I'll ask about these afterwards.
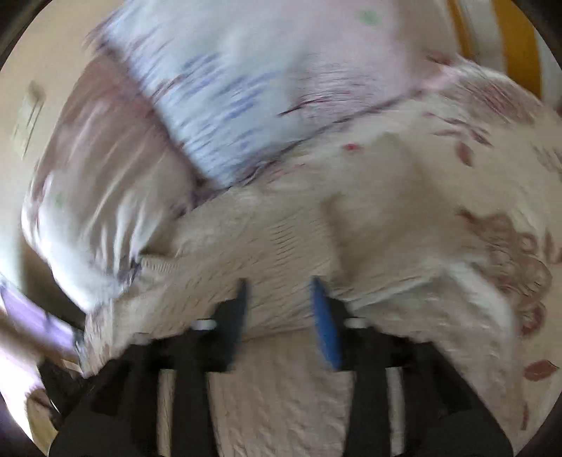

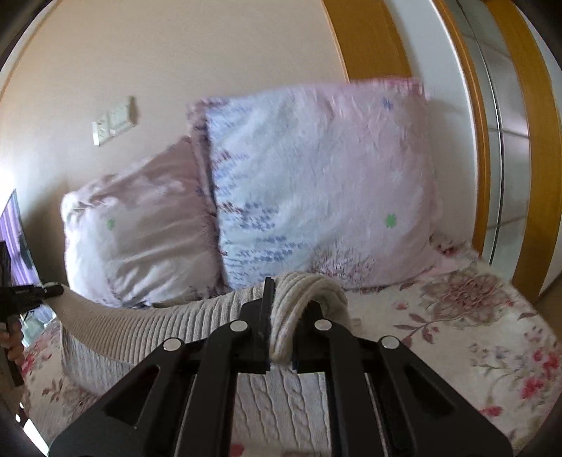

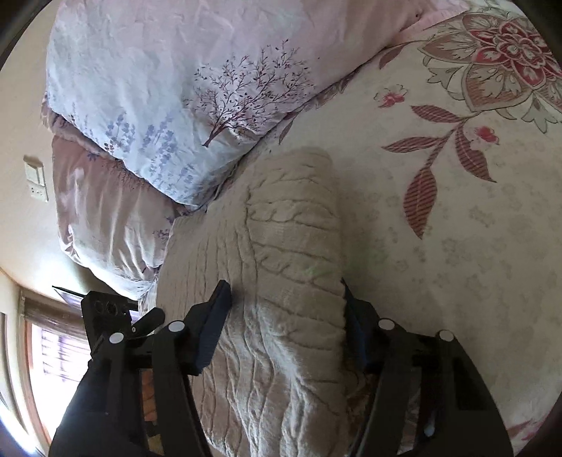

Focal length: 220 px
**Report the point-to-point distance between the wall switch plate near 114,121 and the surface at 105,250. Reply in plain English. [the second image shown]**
From the wall switch plate near 114,121 to the surface at 105,250 it is 32.3 cm.

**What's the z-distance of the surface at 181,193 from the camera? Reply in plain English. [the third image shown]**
The range from the camera to the surface at 181,193 is 26.8 cm.

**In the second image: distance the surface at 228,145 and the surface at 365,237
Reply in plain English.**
A straight line from the surface at 228,145 to the surface at 365,237 would be 26.3 cm long.

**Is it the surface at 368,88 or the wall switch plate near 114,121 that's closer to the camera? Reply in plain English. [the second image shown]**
Measured from the camera, the closer of the surface at 368,88 and the wall switch plate near 114,121 is the surface at 368,88.

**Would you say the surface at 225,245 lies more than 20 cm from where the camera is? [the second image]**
yes

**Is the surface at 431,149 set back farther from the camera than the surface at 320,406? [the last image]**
yes

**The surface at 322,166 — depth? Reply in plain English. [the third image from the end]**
The z-distance from the camera to the surface at 322,166 is 22.9 cm.

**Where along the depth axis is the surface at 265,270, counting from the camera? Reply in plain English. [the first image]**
The distance from the camera to the surface at 265,270 is 17.9 cm.

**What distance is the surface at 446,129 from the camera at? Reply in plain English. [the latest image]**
Relative to the camera, the surface at 446,129 sits at a depth of 8.4 cm.

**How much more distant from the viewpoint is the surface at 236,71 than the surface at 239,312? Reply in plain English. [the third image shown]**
The extra depth of the surface at 236,71 over the surface at 239,312 is 3.4 cm.

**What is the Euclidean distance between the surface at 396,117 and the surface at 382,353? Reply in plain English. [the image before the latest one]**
The surface at 382,353 lies at a distance from the surface at 396,117 of about 34.5 cm.

